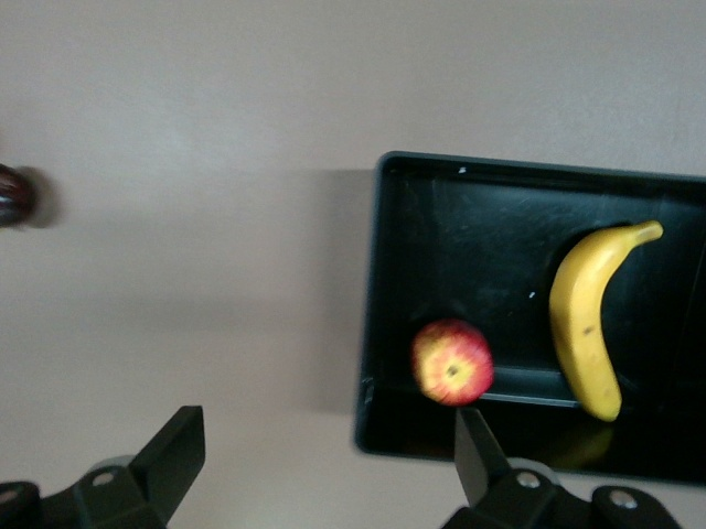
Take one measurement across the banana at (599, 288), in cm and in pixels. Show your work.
Real size ≈ 16.1 cm
Endpoints: (574, 394), (615, 227)
Apparent size = √((615 - 574)² + (394 - 227)²) = 172 px
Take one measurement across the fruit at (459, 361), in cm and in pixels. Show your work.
Real size ≈ 6.8 cm
Endpoints: (412, 369), (491, 356)
Apparent size = √((491 - 412)² + (369 - 356)²) = 80 px
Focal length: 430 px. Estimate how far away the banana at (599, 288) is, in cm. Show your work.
Depth = focal length · real size / apparent size = 430 · 16.1 / 172 = 40.3 cm
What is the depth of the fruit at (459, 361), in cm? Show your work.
Depth = focal length · real size / apparent size = 430 · 6.8 / 80 = 36.5 cm
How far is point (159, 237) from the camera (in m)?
0.423
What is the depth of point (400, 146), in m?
0.392
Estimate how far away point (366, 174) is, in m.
0.399
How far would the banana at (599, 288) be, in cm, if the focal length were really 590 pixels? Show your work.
Depth = focal length · real size / apparent size = 590 · 16.1 / 172 = 55.2 cm
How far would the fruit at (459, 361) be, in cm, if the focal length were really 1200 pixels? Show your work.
Depth = focal length · real size / apparent size = 1200 · 6.8 / 80 = 102.0 cm
